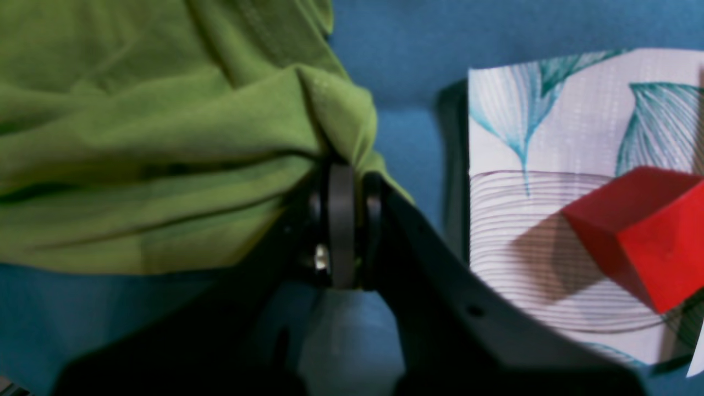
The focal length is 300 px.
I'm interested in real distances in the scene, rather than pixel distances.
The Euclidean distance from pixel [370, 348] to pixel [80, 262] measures 129 mm.
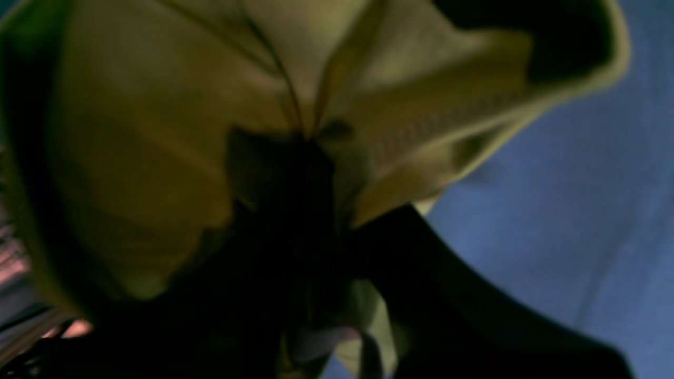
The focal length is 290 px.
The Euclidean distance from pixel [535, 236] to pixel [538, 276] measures 18 mm.
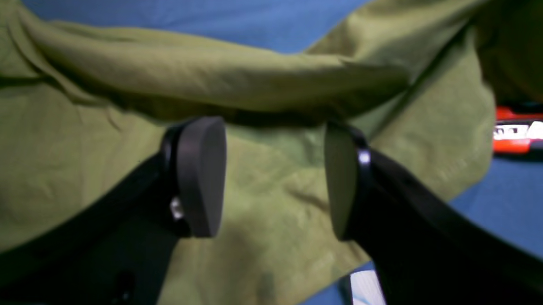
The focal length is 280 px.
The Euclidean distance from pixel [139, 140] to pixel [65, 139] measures 89 mm.
